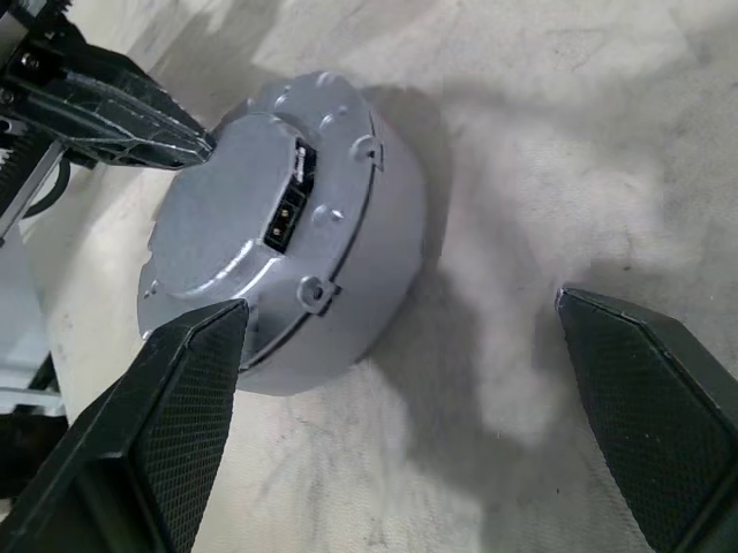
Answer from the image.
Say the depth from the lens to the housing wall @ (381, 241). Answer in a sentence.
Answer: The estimated depth of the housing wall @ (381, 241) from the camera is 10.7 cm.
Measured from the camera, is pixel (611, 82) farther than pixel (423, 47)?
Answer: no
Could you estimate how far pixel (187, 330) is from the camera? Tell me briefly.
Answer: Pixel (187, 330) sits 7.7 cm from the camera.
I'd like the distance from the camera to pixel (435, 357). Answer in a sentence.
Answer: Seen from the camera, pixel (435, 357) lies at a depth of 11.8 cm.
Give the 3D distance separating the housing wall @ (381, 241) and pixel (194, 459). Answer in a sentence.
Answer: The 3D distance between the housing wall @ (381, 241) and pixel (194, 459) comes to 6.0 cm.
